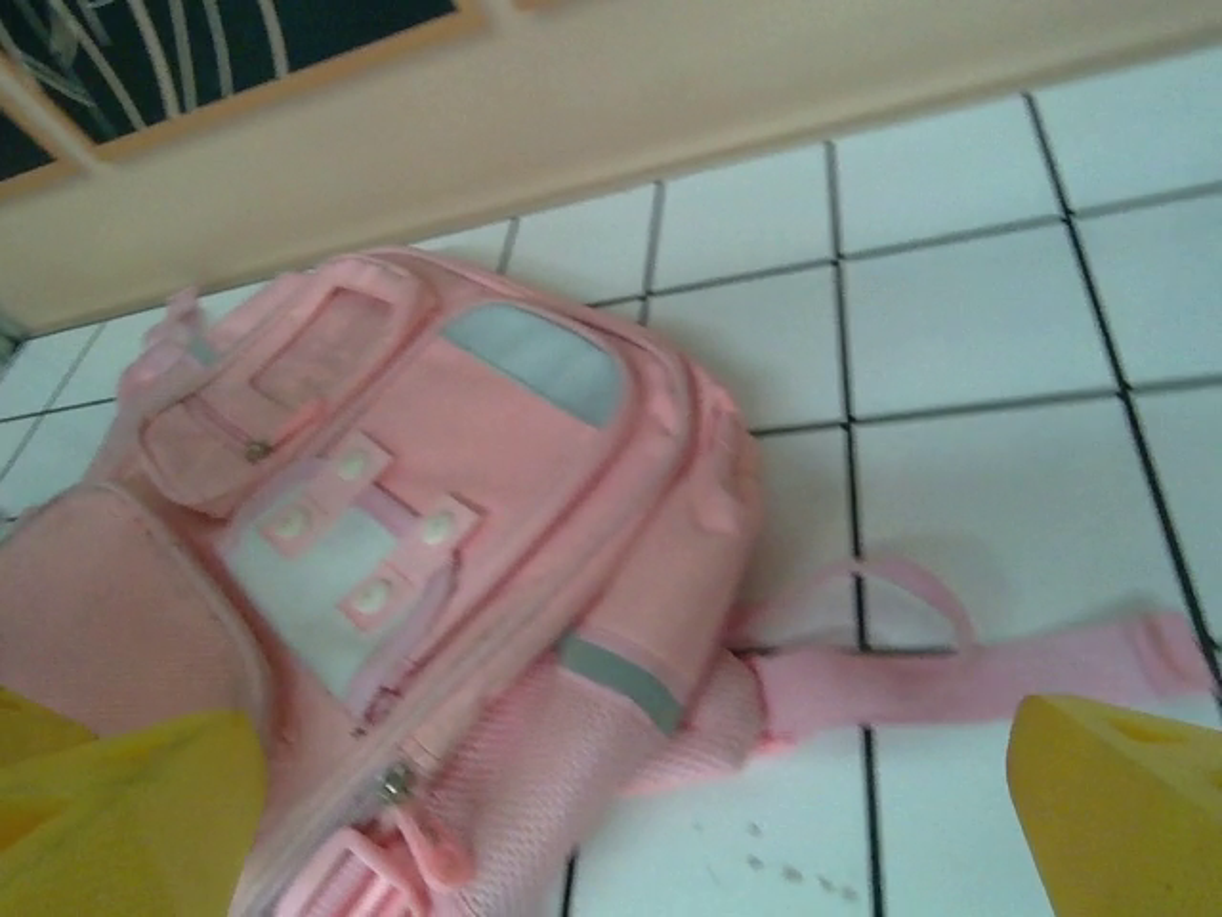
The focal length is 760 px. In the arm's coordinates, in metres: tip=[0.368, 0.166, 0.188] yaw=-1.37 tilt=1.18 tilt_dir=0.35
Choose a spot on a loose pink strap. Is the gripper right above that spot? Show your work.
Loose pink strap: pixel (955, 669)
Spot straight below the gripper: below the picture
Offset right in the picture ≈ 0.053 m
Offset up in the picture ≈ 0.072 m
Picture right, in the arm's axes = (cos(yaw), sin(yaw)) = (cos(-1.37), sin(-1.37)) = (0.199, -0.980)
Picture up, in the arm's axes = (-sin(yaw), cos(yaw)) = (0.980, 0.199)
Move = offset right · picture right + offset up · picture up = 0.053 · (0.199, -0.980) + 0.072 · (0.980, 0.199) = (0.081, -0.038) m
Target = tip + move = (0.368, 0.166) + (0.081, -0.038) = (0.449, 0.128) m
Length of the move = √(0.081² + (-0.038)²) = 0.089 m
Lined up (within 0.02 m)? 0.089 ≥ 0.02, so no
